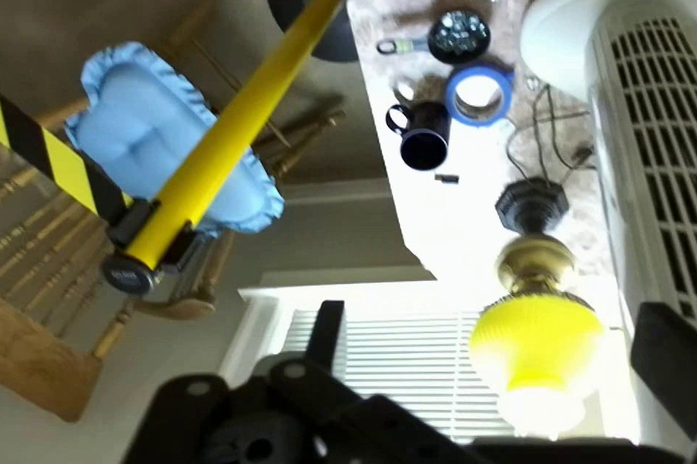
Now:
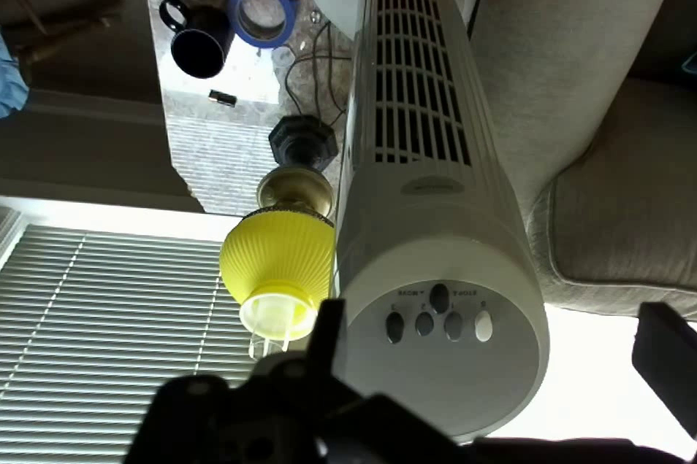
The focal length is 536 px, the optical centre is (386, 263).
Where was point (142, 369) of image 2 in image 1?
hidden
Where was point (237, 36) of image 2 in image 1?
[455, 121]
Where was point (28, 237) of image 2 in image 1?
[295, 321]
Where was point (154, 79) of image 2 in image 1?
[375, 157]
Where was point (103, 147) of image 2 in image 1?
[342, 229]
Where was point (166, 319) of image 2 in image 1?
[418, 393]
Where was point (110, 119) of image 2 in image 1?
[344, 201]
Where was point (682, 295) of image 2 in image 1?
out of view
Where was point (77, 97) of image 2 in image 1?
[315, 186]
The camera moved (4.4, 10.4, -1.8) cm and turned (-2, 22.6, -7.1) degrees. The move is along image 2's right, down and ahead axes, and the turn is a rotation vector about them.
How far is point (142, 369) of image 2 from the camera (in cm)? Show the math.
Same point in image 1: hidden, so can't triangulate
Estimated depth ~ 103.6 cm
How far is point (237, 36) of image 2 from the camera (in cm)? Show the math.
Same point in image 1: (455, 121)
Lens distortion: small
Without the rotation = (455, 121) rotated by (2, -22.6, 7.1) degrees = (259, 94)
Shift in y = 94 - 36 = 58 px
Pixels from centre = 94 - 263 = -169 px
Depth = (focal length * move down - pixels from centre * move ahead) / shift = (536 * 10.4 - (-169) * (-1.8)) / 58 = (5574.4 - 304.2) / 58 = 5270.2 / 58 = 90.9 cm
